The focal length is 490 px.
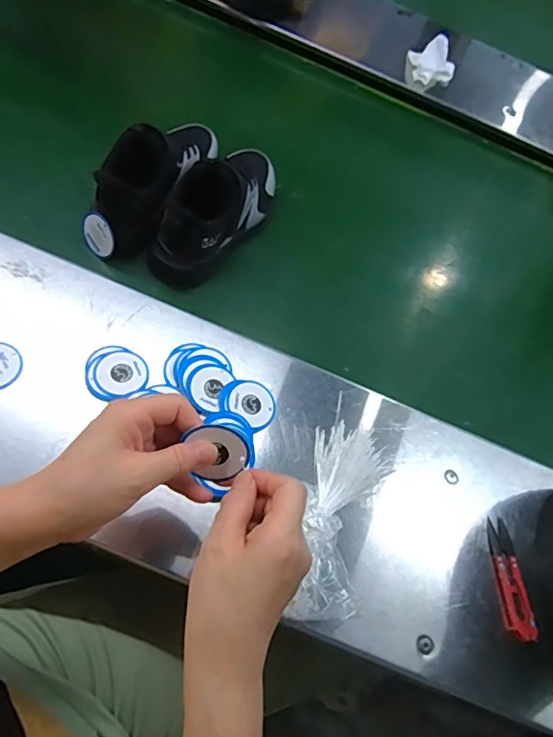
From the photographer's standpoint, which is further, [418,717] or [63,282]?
[418,717]

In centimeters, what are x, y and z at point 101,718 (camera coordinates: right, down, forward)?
(-14.3, 28.6, 40.2)

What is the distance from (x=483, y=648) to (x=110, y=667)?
0.321 meters

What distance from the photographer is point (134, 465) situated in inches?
11.66

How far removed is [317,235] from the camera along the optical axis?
63.2 cm

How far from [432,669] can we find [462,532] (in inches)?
4.71

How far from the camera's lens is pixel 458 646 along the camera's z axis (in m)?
0.415

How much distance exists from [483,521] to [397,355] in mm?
206

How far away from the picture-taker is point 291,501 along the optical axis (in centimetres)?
29.8

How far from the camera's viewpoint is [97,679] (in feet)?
1.362

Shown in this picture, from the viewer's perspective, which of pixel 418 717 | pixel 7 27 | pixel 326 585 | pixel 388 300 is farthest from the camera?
pixel 418 717

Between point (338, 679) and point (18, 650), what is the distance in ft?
1.046

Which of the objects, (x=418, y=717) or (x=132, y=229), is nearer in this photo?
(x=132, y=229)

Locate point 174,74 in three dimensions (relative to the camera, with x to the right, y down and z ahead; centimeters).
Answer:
(-15.6, -44.8, 74.9)

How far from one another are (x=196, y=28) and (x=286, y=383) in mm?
639

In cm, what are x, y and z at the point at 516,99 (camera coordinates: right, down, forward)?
(42.8, -47.8, 87.4)

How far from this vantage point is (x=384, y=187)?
2.358ft

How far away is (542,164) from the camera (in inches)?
32.56

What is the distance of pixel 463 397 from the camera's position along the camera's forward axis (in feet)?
1.880

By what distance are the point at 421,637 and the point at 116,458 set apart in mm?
298

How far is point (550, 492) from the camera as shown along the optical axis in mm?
500

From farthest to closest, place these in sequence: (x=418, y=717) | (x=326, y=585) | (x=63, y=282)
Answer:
(x=418, y=717)
(x=63, y=282)
(x=326, y=585)
